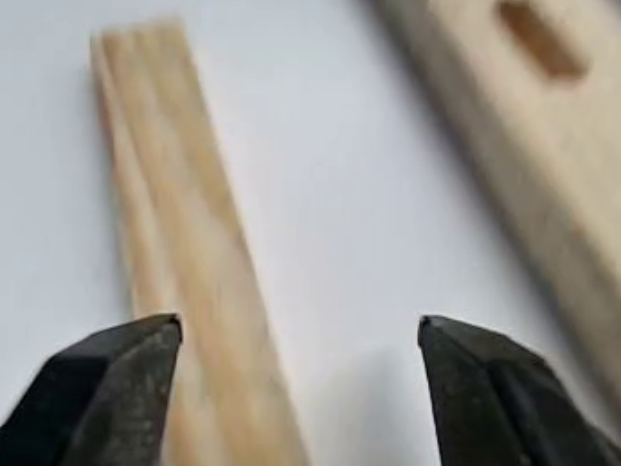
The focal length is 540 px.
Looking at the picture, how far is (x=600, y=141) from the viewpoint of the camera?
0.401 ft

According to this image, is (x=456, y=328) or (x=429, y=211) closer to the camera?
(x=456, y=328)

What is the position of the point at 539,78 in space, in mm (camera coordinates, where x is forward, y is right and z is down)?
(133, 53, -36)

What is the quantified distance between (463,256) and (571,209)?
0.02 metres

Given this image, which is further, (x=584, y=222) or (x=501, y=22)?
(x=501, y=22)

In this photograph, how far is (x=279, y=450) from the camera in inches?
3.78

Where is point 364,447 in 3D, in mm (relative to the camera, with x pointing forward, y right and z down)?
(101, 10, 41)

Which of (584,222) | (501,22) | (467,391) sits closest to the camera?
(467,391)

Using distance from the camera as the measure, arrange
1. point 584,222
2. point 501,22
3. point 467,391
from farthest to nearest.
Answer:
point 501,22 > point 584,222 > point 467,391

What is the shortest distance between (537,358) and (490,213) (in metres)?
0.07

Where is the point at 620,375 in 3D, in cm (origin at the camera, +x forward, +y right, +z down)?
(10.5, 5.9, 2.7)

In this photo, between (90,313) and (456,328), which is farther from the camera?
(90,313)

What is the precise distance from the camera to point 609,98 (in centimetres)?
13.0

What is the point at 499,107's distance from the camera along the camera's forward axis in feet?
0.42

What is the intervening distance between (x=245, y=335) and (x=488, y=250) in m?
0.06

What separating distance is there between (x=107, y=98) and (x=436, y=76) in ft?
0.28

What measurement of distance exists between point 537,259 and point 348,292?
0.04 m

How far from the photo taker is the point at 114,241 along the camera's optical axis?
0.13m

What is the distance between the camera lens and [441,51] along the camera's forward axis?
5.74 inches

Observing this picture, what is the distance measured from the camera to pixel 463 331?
0.08m

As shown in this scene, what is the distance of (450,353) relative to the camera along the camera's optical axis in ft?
0.26

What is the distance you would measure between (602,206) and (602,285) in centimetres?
1.7

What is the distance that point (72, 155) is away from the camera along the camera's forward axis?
0.473 ft
